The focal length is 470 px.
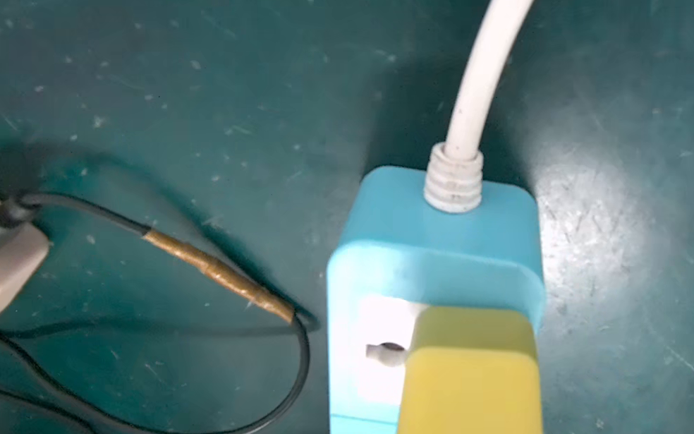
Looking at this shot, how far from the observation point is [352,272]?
0.372 ft

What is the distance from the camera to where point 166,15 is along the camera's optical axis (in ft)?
0.502

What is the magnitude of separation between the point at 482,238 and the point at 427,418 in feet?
0.141

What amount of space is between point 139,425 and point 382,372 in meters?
0.163

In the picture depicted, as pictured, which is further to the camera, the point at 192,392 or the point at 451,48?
the point at 192,392

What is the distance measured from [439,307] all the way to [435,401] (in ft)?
0.082

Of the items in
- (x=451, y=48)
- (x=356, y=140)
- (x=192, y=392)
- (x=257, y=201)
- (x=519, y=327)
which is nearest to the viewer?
(x=519, y=327)

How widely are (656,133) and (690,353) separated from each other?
3.36 inches

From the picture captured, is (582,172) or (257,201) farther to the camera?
(257,201)

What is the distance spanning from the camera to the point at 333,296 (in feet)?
0.385

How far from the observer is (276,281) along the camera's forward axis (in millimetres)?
189

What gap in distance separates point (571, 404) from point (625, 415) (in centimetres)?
2.2

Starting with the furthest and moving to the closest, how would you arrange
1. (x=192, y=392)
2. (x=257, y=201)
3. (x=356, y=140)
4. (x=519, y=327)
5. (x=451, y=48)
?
(x=192, y=392) > (x=257, y=201) > (x=356, y=140) > (x=451, y=48) > (x=519, y=327)

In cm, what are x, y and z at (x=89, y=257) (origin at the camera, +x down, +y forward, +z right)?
(1.4, 19.7, -9.1)

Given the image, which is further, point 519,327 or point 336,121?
point 336,121

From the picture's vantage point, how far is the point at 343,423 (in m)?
0.133

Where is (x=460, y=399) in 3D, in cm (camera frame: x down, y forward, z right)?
(3.2, 8.7, 2.2)

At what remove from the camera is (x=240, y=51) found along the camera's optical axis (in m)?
0.151

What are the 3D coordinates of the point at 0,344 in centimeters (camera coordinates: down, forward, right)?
(4.8, 22.6, -13.7)

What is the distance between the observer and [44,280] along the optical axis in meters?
0.209

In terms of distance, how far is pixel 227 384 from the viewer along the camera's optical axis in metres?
0.212

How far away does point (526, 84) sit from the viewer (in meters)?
0.131

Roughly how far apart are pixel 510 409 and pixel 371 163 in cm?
8.9
